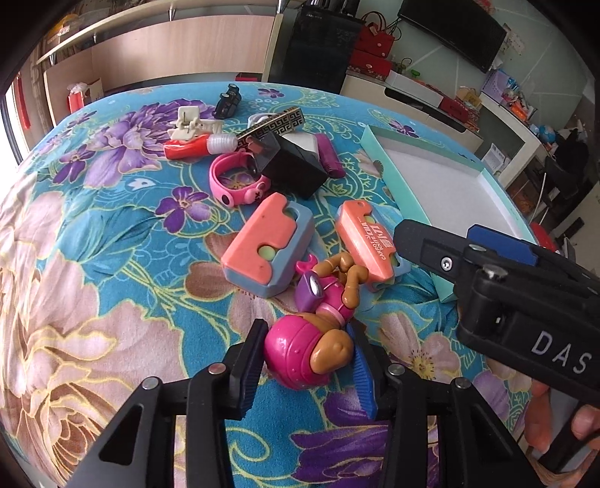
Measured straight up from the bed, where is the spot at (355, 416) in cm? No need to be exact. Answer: roughly 0 cm
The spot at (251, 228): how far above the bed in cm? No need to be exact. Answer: roughly 2 cm
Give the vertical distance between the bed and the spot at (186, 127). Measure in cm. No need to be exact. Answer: roughly 3 cm
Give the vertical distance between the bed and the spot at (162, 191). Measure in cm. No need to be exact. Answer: roughly 0 cm
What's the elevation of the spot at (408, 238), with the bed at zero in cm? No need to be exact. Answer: roughly 6 cm
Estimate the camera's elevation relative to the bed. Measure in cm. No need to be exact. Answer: roughly 13 cm
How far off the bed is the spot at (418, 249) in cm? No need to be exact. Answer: roughly 6 cm
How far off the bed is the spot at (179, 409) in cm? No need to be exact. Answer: roughly 4 cm
